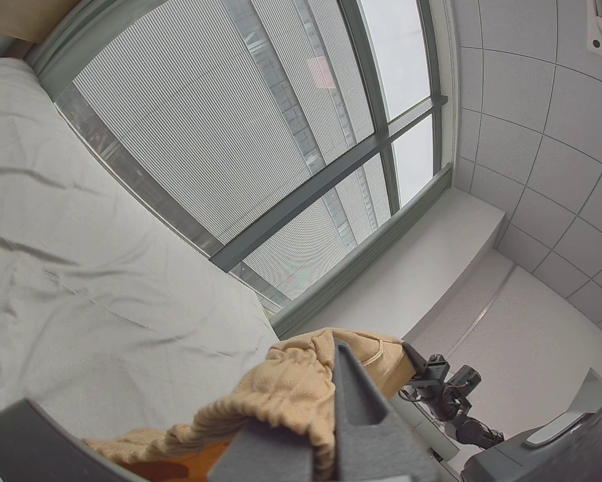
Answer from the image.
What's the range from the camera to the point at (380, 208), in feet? 7.0 ft
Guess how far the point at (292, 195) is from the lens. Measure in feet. 5.1 ft
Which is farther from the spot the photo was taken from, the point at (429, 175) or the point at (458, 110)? the point at (429, 175)
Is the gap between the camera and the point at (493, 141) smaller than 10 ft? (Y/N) Y
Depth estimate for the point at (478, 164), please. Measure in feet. 6.0 ft
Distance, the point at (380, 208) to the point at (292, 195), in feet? 3.5 ft
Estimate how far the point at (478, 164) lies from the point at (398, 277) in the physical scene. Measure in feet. 5.1 ft
